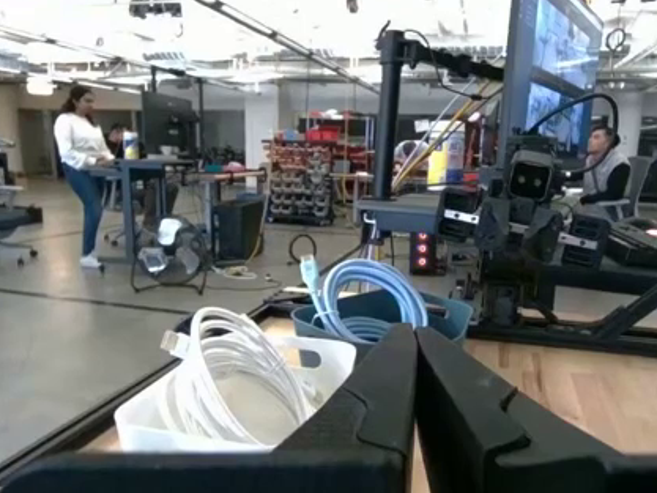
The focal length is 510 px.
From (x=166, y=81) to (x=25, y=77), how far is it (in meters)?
1.228

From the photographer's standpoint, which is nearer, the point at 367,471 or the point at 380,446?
the point at 367,471

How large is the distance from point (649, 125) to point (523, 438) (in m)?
4.854

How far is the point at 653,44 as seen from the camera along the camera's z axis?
3801 mm

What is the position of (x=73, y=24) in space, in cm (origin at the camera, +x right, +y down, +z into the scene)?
(-218.3, -190.7, 457.5)

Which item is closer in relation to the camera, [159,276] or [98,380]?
[98,380]

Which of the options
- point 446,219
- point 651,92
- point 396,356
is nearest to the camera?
point 396,356

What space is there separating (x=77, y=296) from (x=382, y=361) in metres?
3.245

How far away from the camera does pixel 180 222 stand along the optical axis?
362.2cm

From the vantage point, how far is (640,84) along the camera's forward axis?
3941 mm

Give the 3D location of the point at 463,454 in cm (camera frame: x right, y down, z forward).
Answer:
(1.8, 2.8, 6.6)

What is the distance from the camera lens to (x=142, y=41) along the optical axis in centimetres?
459.6

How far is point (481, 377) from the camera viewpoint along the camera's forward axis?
77 millimetres

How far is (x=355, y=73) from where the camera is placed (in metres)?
4.525

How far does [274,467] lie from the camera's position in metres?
0.036

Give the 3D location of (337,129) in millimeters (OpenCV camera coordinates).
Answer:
(92, -1030, 4557)

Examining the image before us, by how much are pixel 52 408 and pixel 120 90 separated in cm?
348.4

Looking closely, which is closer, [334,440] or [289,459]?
[289,459]

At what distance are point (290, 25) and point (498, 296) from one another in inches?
170.19

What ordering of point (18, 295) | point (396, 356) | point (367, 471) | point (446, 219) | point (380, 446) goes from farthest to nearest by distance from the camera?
point (18, 295) → point (446, 219) → point (396, 356) → point (380, 446) → point (367, 471)

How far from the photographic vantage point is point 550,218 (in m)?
0.516

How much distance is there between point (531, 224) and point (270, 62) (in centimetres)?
441.3

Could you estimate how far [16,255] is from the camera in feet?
12.254
